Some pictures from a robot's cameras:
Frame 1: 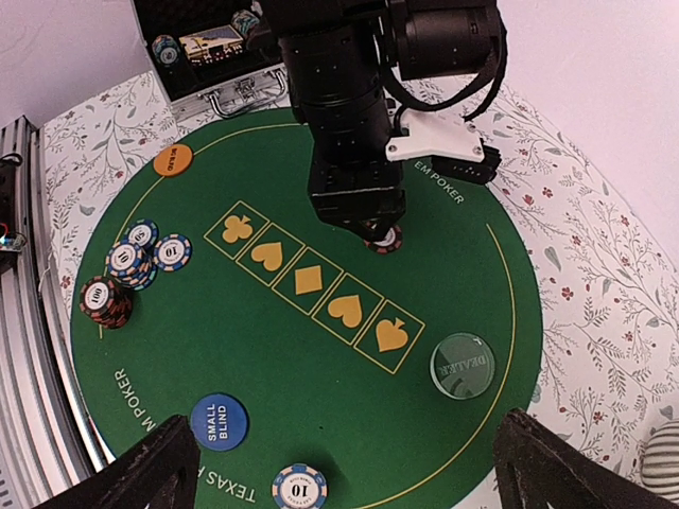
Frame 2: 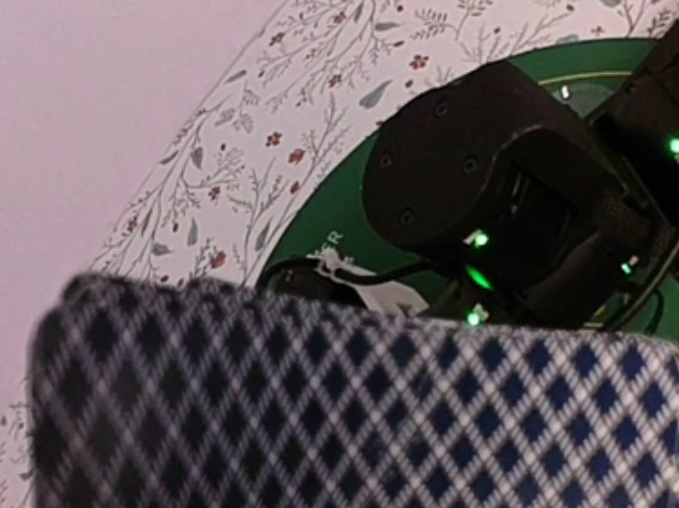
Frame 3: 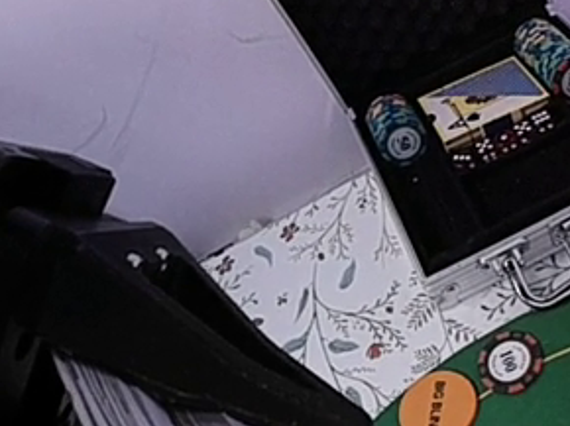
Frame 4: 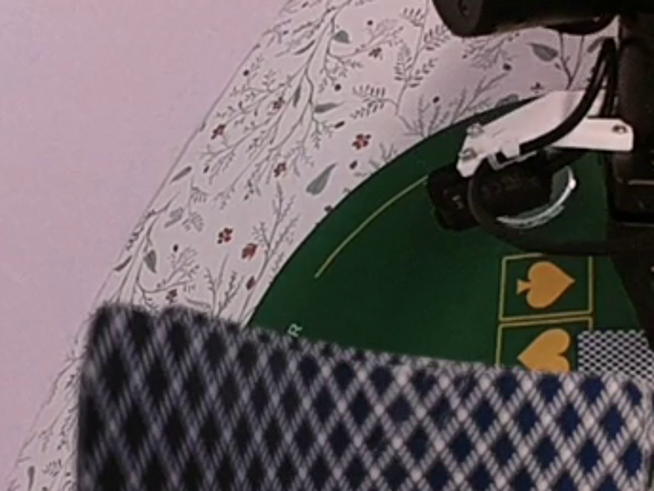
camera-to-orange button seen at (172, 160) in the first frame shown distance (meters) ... 0.383
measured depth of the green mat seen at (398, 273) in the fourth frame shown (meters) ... 0.427
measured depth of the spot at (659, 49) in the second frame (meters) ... 0.208
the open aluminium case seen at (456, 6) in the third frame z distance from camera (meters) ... 0.522
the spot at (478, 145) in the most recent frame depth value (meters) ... 0.259
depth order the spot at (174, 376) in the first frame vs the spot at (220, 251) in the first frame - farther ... spot at (220, 251) in the first frame
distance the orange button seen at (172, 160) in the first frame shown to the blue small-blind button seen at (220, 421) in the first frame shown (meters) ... 0.291
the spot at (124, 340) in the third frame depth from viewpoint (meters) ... 0.120
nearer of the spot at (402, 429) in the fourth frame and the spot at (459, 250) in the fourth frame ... spot at (402, 429) in the fourth frame
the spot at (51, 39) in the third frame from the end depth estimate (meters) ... 0.501
